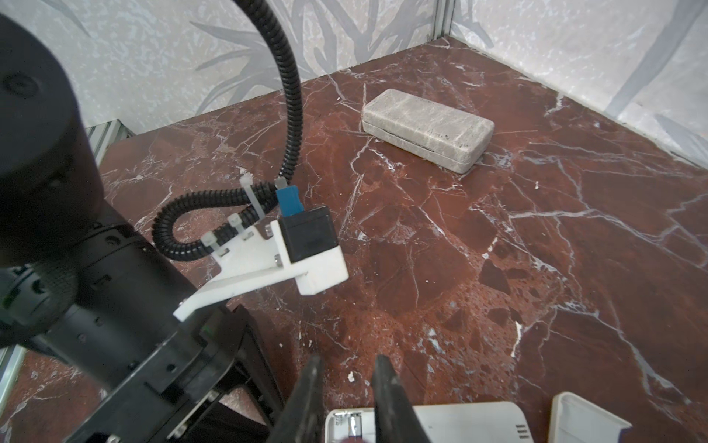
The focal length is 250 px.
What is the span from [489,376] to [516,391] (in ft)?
0.059

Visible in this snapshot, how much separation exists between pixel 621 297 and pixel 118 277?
0.345 m

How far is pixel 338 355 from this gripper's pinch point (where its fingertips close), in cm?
12.0

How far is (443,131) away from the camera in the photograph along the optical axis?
29.8cm

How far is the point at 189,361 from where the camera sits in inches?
3.95

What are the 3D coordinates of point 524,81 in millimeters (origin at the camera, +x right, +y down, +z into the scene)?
(289, -214, 399)

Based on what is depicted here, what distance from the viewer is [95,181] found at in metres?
0.098

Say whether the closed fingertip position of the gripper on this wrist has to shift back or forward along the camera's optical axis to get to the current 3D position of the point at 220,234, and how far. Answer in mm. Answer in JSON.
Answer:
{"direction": "forward", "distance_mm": 48}

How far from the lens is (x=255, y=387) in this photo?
13.9 centimetres

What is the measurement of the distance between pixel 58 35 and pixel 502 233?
27.96 inches

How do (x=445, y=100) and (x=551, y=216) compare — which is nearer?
(x=551, y=216)

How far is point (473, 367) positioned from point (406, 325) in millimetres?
55

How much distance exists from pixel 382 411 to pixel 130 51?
642 mm

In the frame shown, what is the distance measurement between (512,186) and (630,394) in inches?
7.29

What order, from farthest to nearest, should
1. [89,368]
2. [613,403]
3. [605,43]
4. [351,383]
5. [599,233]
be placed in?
[605,43], [599,233], [613,403], [89,368], [351,383]

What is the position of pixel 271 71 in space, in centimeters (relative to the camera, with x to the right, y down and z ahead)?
(-15.9, -30.8, 54.2)

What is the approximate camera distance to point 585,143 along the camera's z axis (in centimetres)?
30.5

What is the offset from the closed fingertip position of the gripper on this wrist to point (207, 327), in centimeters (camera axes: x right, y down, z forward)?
(-6.4, -0.4, 2.4)

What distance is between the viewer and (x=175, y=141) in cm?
42.7

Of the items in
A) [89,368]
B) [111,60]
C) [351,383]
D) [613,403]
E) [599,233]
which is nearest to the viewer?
[351,383]

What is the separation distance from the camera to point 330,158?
35.0cm

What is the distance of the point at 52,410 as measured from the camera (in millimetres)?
207

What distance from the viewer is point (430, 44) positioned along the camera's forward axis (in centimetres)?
52.1

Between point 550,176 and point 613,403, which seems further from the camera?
point 550,176

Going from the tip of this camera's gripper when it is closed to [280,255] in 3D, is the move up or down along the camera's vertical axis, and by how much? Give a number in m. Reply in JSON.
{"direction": "up", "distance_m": 0.034}

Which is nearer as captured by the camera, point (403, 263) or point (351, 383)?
point (351, 383)

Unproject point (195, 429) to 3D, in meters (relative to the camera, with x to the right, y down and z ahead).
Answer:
(-0.081, 0.106, 0.136)
